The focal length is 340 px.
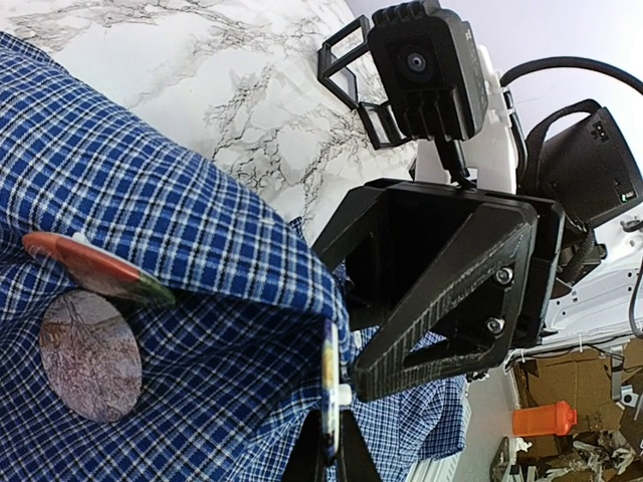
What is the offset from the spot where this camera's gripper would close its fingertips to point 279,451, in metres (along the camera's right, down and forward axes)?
(-0.032, 0.078, 0.097)

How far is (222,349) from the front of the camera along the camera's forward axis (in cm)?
10.1

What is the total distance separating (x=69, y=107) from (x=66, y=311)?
0.059 metres

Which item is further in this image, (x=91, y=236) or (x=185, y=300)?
(x=185, y=300)

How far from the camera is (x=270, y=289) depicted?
7.9cm

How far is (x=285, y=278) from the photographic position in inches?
3.21

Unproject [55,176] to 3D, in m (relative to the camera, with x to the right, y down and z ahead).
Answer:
(-0.066, -0.017, 0.063)

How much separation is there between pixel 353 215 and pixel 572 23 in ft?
2.114

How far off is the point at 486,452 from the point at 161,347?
64.7cm

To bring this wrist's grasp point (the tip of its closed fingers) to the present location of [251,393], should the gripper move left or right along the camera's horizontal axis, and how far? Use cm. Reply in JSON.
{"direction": "left", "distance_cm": 2.5}

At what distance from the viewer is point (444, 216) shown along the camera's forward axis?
136 millimetres

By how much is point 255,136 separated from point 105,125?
19.5 centimetres

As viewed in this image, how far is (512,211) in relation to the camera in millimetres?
110

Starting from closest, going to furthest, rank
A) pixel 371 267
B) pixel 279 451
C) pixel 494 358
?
pixel 494 358, pixel 371 267, pixel 279 451

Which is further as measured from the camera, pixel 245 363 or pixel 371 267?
pixel 371 267

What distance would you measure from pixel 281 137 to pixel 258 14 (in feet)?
0.550

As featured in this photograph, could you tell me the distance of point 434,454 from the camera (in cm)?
31.3

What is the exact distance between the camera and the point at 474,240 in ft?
0.345

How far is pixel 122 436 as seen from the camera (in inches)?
3.04

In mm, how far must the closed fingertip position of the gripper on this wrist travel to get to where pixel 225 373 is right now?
37

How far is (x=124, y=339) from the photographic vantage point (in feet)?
0.276

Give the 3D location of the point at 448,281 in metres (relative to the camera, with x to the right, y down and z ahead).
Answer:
(0.036, 0.010, 0.096)

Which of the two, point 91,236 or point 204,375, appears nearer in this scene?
point 91,236

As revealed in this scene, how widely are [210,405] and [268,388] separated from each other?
0.063 feet

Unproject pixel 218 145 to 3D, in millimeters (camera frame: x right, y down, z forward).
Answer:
(-80, -74, 230)

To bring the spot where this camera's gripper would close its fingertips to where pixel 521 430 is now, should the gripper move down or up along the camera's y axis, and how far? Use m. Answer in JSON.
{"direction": "down", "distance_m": 0.422}

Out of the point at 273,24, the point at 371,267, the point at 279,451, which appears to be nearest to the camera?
the point at 371,267
